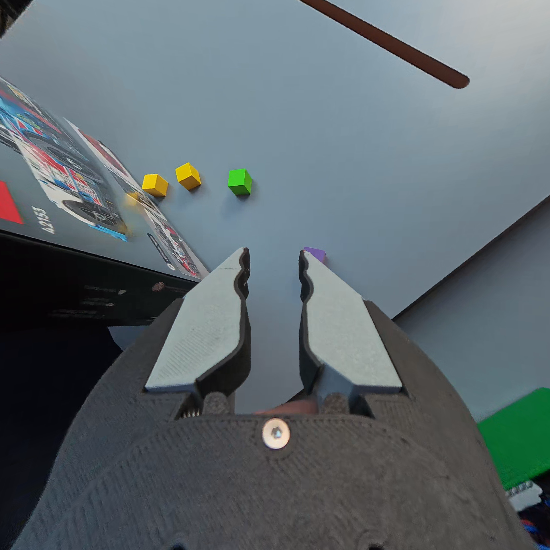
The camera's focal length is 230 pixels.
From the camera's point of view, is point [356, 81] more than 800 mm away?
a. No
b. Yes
a
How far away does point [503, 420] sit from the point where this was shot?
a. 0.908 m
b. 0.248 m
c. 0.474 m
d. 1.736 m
b
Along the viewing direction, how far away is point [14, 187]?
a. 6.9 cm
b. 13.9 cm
b
